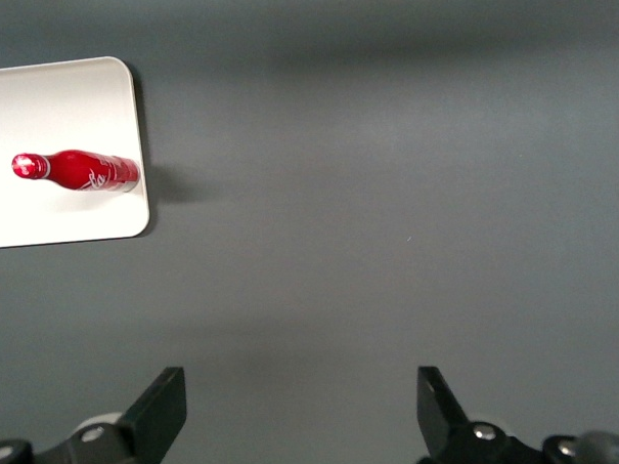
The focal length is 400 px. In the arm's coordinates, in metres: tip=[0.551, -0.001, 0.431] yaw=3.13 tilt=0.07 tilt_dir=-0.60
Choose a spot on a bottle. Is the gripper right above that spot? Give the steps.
Bottle: pixel (77, 170)
Where the gripper would land: (334, 247)
Offset right in the picture ≈ -0.304 m
Offset up in the picture ≈ 0.112 m
Picture right, in the arm's axes = (cos(yaw), sin(yaw)) = (cos(3.13), sin(3.13)) = (-1.000, 0.012)
Picture up, in the arm's axes = (-sin(yaw), cos(yaw)) = (-0.012, -1.000)
Move = offset right · picture right + offset up · picture up = -0.304 · (-1.000, 0.012) + 0.112 · (-0.012, -1.000) = (0.303, -0.116) m
Goal = tip + move = (0.551, -0.001) + (0.303, -0.116) = (0.854, -0.117) m
Length of the move = √(0.303² + (-0.116)²) = 0.324 m
Lined up (within 0.02 m)? 0.324 ≥ 0.02, so no
